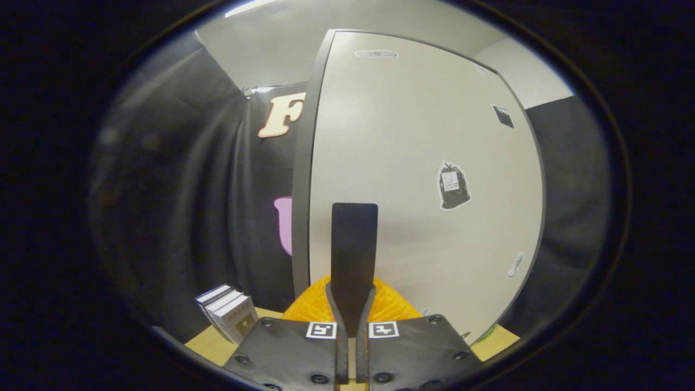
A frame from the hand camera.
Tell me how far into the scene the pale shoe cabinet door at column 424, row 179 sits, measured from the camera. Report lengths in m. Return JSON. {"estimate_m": 0.171}
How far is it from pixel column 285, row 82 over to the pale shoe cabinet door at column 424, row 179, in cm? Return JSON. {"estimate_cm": 108.0}
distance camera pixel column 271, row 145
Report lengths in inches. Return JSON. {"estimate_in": 28.4}
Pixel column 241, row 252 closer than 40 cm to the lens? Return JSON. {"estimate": false}
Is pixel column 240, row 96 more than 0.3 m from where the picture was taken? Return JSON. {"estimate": true}
